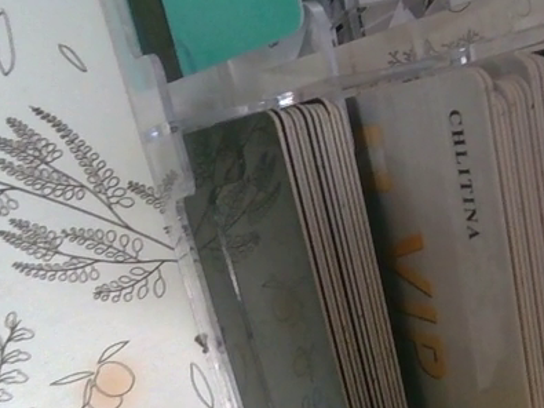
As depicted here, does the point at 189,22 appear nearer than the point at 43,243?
Yes

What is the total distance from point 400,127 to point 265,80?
29mm

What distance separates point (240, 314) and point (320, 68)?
2.16 inches

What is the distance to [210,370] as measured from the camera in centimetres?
14.0

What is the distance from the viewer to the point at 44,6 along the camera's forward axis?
125mm

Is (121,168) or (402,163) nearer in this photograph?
(402,163)

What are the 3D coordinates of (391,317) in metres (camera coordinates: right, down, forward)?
(0.021, 0.020, 0.092)

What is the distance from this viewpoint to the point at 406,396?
0.094 metres

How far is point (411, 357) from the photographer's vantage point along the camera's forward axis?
9.0cm

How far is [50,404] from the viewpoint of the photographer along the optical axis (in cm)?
13.2

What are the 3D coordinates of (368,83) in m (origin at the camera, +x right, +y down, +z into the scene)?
(0.015, -0.019, 0.084)

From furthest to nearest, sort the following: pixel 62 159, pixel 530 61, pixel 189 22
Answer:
1. pixel 62 159
2. pixel 189 22
3. pixel 530 61

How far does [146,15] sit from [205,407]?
0.312ft

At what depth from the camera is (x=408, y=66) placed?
0.270 feet

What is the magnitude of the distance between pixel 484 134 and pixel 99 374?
0.109 metres

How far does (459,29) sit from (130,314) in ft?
0.325

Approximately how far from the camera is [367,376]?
8.6 cm

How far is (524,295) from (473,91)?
0.028 metres

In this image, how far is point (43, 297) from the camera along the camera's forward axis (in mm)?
130

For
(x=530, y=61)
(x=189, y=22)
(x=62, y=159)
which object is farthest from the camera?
(x=62, y=159)

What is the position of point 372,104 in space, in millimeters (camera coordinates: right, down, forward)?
(16, -15, 83)

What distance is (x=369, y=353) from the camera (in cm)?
8.5

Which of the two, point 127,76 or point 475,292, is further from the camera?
point 127,76
